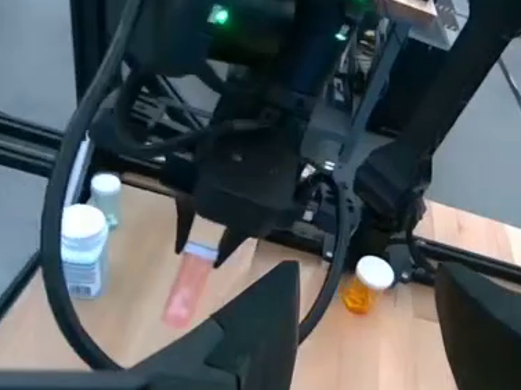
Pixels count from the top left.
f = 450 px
the white bottle @ (84, 226) lateral side vs the fingertips: left
L/R offset from the jaws to the orange medicine bottle @ (371, 281): 44 mm right
the white bottle @ (84, 226) distance to camera: 383 mm
fingers to the orange medicine bottle @ (371, 281) forward along the tool axis: 365 mm
